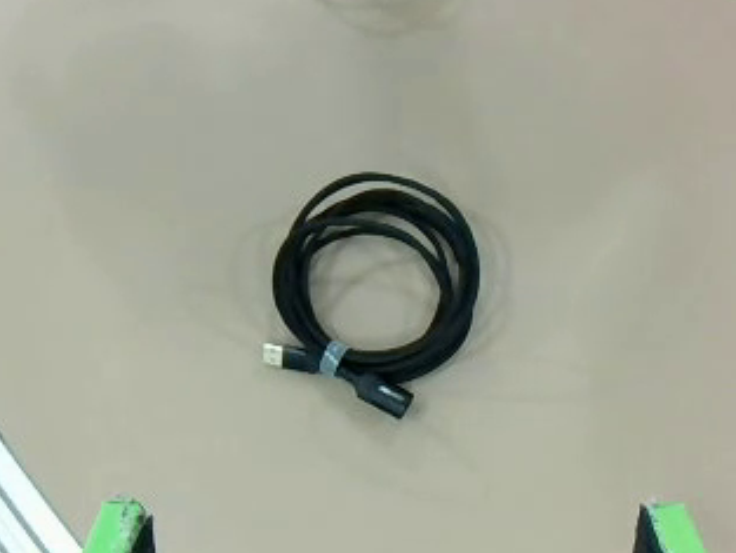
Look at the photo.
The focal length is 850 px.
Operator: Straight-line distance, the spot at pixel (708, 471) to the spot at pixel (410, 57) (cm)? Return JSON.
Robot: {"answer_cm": 33.5}
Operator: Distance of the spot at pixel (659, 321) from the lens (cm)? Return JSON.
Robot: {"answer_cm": 50.9}
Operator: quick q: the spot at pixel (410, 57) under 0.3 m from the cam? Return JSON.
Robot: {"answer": false}
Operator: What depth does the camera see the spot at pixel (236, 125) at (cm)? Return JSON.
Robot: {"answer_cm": 57.5}
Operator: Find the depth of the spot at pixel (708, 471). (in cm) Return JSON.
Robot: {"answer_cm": 47.8}
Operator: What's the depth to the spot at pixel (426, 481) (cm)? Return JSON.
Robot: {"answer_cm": 49.2}
